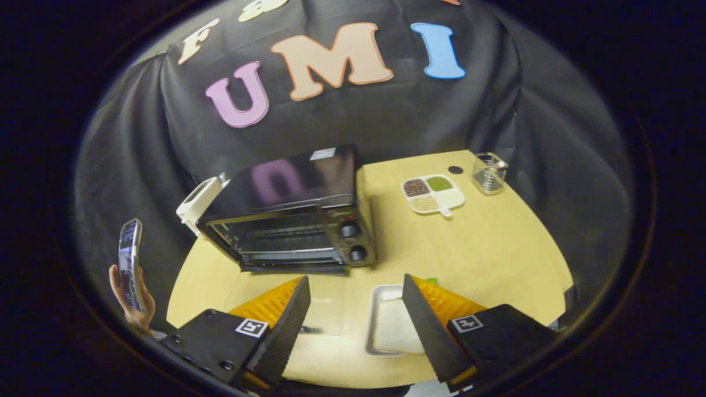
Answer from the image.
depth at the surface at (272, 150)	72.5 cm
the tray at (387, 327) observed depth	23.8 cm
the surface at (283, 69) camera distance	47.3 cm
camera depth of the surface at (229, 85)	49.8 cm
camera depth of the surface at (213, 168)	76.0 cm
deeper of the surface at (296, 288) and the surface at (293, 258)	the surface at (293, 258)
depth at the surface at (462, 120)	59.6 cm
